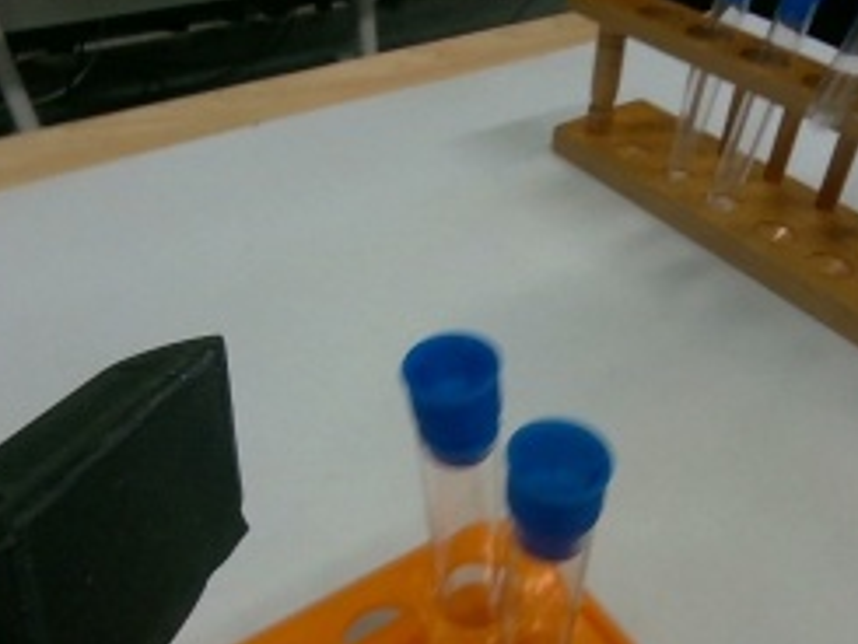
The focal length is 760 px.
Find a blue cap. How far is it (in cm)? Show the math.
Pixel: (450, 365)
Opposite edges: (451, 334), (451, 463)
Apparent span = 463 - 334 = 129 px
Real span ~ 2.2 cm
Distance = focal length * real span / apparent span = 760 * 2.2 / 129 = 13.0 cm
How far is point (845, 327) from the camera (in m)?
0.31
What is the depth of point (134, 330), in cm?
29.5
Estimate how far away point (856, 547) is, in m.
0.24
